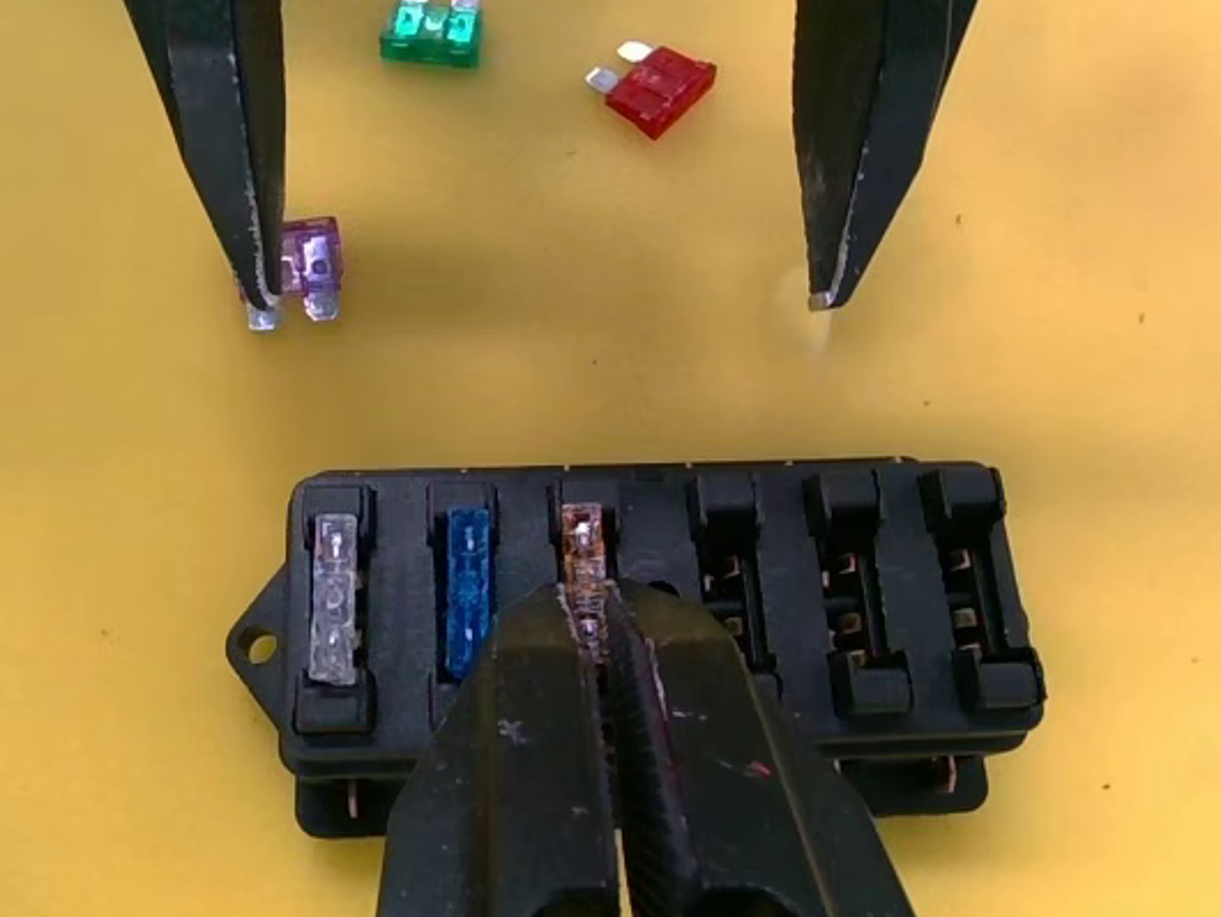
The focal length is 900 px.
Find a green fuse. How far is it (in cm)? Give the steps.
Position in the image: (431, 35)
Endpoints: (389, 20), (481, 30)
Span in the image = √((481 − 389)² + (30 − 20)²) = 93 px
Physical span ≈ 1.7 cm
Depth = focal length × physical span ÷ span in the image = 900 × 1.7 ÷ 93 = 16.5 cm
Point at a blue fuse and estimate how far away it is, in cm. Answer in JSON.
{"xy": [468, 526], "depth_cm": 11.5}
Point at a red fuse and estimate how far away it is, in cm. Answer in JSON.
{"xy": [669, 81], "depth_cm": 16.8}
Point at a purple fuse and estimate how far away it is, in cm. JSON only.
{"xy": [309, 243], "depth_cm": 14.6}
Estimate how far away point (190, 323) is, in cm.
15.0
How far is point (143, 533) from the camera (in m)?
0.14
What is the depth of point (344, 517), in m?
0.12
